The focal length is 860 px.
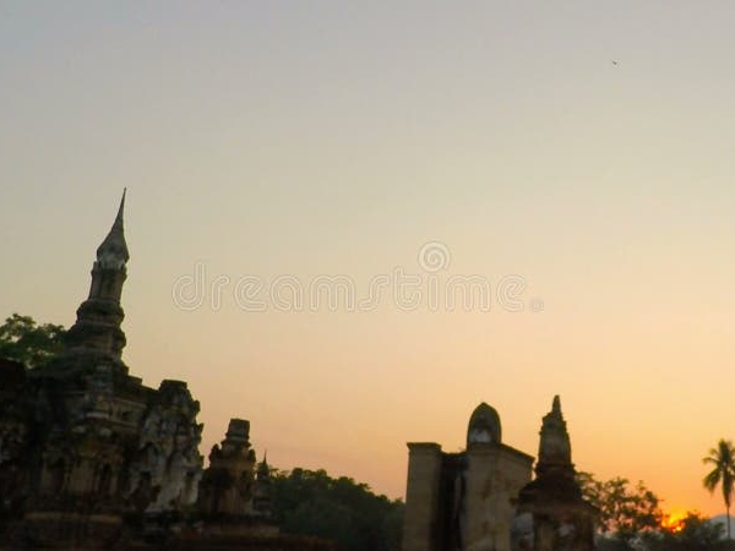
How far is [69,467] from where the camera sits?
75.7ft

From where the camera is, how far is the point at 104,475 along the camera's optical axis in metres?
23.5

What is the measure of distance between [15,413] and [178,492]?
5.31 meters

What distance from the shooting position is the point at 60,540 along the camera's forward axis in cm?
2186

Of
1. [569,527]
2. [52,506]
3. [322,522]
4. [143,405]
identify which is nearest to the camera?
[569,527]

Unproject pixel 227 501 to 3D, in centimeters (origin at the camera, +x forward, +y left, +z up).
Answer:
(3088, 507, -816)

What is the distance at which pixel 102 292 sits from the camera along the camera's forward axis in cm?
3186

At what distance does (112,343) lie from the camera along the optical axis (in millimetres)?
30724

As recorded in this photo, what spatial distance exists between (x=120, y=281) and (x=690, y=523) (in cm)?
5561

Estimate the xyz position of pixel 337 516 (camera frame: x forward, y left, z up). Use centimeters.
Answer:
(7141, 251, -2008)

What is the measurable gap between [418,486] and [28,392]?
479 inches

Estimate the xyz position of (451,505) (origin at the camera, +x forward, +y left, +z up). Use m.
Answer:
(24.42, -2.39, -6.54)

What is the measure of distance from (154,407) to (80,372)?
11.1 feet

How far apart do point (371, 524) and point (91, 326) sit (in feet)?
162

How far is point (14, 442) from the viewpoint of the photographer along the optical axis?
24712 millimetres

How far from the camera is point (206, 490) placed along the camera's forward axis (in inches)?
1227

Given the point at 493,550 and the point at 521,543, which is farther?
the point at 493,550

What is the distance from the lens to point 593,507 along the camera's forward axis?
16.6 m

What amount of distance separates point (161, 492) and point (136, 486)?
0.82 meters

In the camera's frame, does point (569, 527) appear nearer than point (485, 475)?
Yes

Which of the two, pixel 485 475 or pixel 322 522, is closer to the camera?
pixel 485 475

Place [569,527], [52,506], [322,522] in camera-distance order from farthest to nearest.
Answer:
[322,522] → [52,506] → [569,527]

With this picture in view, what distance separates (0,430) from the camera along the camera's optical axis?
24.5 meters
